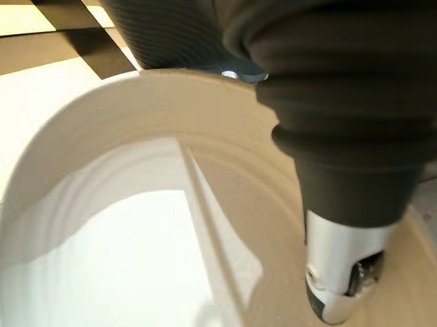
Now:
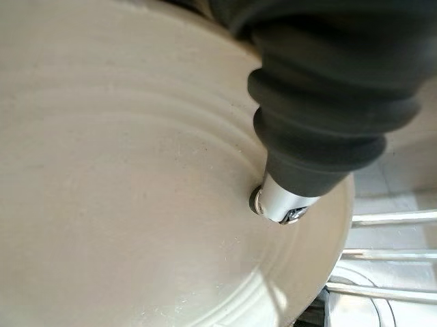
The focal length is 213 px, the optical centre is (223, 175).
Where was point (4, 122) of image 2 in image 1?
out of view
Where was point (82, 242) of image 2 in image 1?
out of view
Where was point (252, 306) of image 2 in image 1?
out of view
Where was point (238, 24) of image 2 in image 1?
on the gripper
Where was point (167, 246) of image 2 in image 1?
out of view
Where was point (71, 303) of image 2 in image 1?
out of view
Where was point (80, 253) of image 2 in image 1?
out of view
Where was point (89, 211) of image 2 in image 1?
out of view
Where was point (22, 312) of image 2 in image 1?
out of view
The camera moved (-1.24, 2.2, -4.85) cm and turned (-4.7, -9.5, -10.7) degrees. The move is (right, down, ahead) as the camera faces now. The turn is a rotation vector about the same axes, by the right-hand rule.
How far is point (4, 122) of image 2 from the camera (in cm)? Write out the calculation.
In image 1: out of view, so can't triangulate
Estimated depth ≈ 9.4 cm
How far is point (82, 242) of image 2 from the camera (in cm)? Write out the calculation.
In image 1: out of view, so can't triangulate
Estimated depth ≈ 12.3 cm
